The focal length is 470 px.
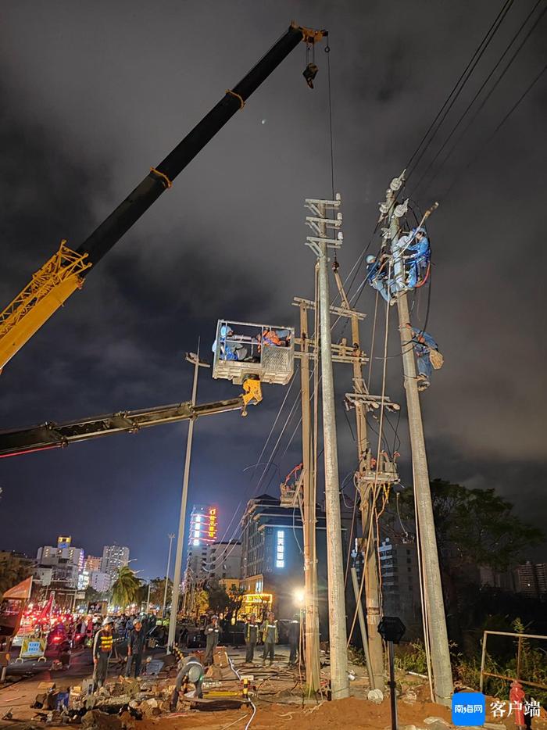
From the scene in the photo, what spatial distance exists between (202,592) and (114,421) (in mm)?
63207

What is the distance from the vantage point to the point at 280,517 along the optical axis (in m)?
61.2

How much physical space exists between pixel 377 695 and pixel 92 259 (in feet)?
45.6

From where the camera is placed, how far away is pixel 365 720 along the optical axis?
9539mm

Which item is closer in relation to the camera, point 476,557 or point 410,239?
point 410,239

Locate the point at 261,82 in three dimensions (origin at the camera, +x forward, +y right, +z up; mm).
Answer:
(18484, -477, 11120)

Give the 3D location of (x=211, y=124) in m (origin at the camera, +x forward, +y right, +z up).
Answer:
(16.72, -2.21, 8.56)

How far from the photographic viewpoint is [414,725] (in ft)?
30.2

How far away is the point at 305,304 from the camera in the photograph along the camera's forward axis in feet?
59.2

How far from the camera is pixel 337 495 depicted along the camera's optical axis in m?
11.5

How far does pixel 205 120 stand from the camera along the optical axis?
16625 millimetres

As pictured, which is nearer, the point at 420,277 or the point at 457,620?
the point at 420,277

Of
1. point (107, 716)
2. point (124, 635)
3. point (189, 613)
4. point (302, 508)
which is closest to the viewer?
point (107, 716)

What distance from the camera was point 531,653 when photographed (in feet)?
56.6

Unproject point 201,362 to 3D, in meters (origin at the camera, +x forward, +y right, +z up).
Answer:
(23.61, -3.63, 0.14)

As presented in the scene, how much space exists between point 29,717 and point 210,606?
64930mm

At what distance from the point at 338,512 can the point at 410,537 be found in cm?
1257

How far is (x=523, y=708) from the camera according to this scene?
31.2ft

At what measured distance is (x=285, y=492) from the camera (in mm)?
18891

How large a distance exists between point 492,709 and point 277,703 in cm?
555

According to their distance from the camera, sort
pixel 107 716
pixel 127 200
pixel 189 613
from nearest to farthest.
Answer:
pixel 107 716 → pixel 127 200 → pixel 189 613

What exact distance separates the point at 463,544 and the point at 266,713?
23.9 m

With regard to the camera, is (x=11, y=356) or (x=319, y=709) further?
(x=11, y=356)
